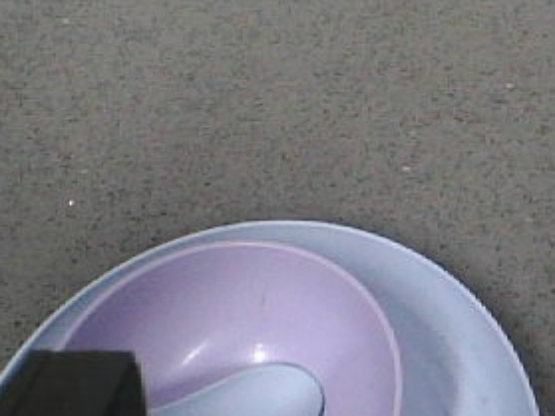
Is it the spot at pixel (512, 164) or the spot at pixel (460, 331) that's farther from the camera? -> The spot at pixel (512, 164).
Is the spot at pixel (293, 345) less than 200 millimeters away from where the picture was taken? -> No.
The spot at pixel (396, 323) or the spot at pixel (345, 48), farther from camera? -> The spot at pixel (345, 48).
I'm wondering how far the spot at pixel (460, 331) is from the spot at pixel (396, 323). -> 29 millimeters.
distance from camera to the spot at pixel (239, 339)? -> 421 millimeters.
How far away from the viewer does the spot at pixel (229, 219) sit? -> 495 millimeters.
